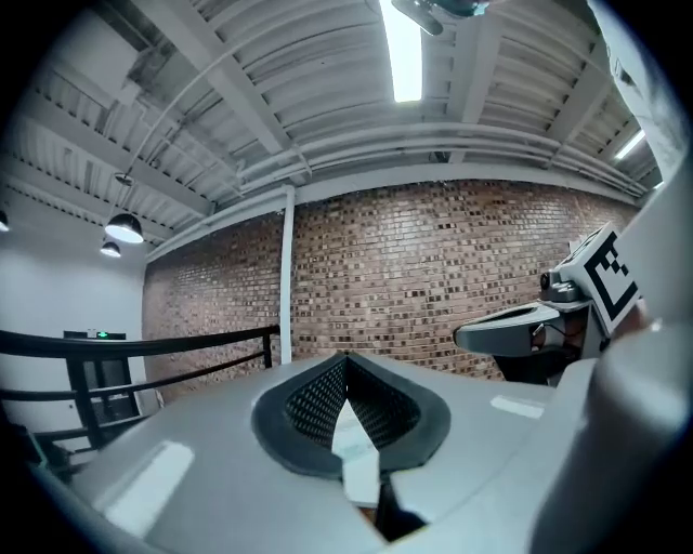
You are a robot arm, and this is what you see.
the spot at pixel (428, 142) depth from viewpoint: 1.2 m.
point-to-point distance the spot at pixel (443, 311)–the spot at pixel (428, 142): 1.6 m.
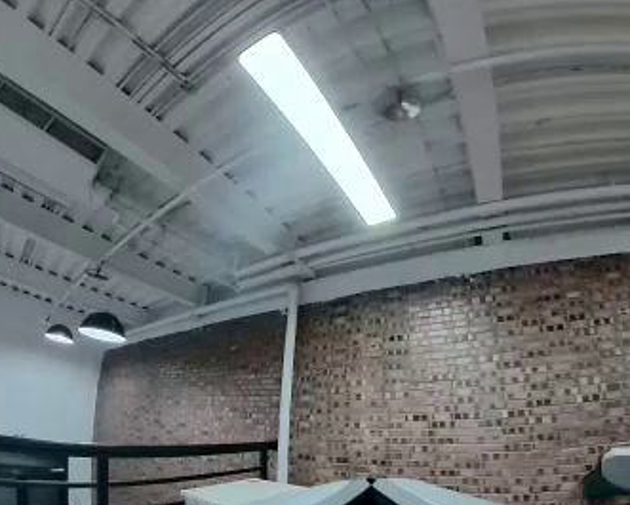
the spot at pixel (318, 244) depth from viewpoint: 2.5 m.
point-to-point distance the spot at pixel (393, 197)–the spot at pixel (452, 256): 0.7 m.
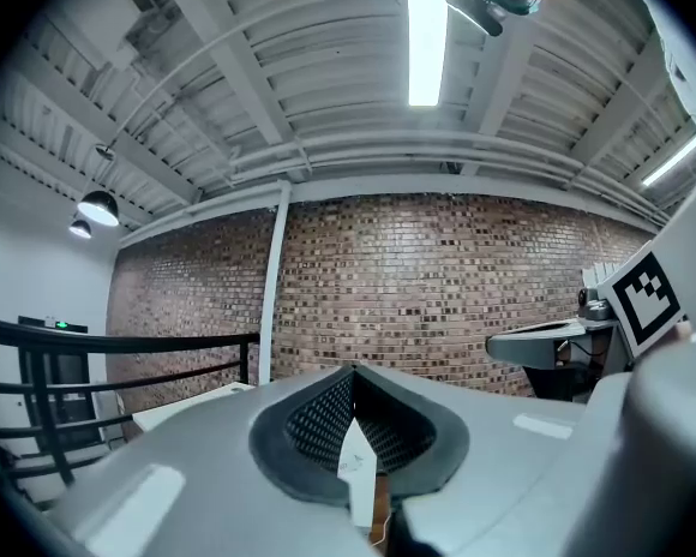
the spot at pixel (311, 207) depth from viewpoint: 1.8 m.
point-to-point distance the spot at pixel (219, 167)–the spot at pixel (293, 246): 1.6 m.
